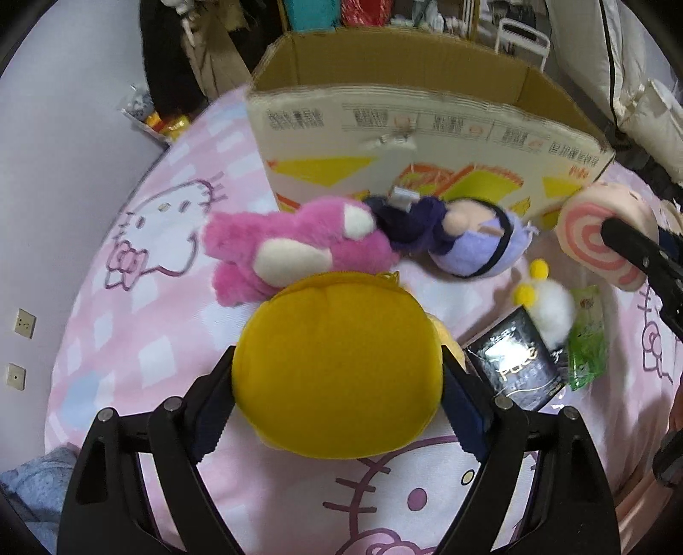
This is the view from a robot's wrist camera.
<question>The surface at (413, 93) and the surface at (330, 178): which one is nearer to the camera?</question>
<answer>the surface at (413, 93)</answer>
